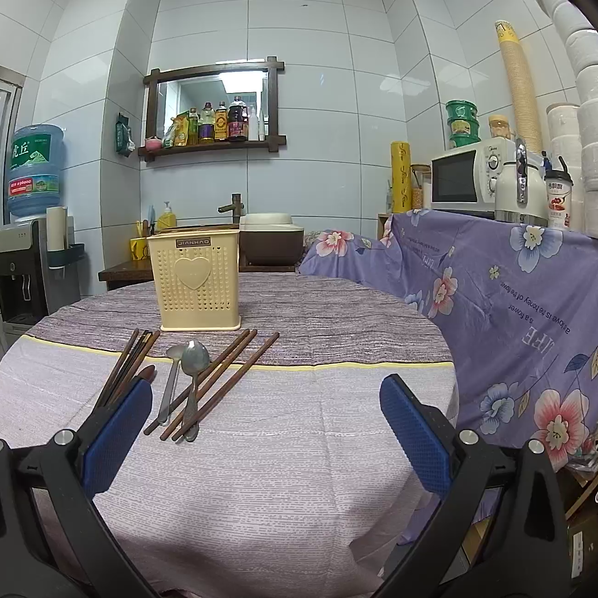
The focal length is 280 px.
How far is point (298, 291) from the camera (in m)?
0.655
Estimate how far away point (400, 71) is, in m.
1.128
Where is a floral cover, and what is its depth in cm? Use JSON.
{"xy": [485, 297], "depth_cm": 56.2}
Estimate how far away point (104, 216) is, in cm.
105.2
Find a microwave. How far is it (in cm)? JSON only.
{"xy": [465, 174], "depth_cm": 74.3}
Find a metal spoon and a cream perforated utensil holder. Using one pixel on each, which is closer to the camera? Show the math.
Metal spoon: at (196, 357), depth ≈ 32.8 cm
Cream perforated utensil holder: at (194, 266), depth ≈ 41.7 cm
Depths: 32.8 < 41.7
Answer: metal spoon
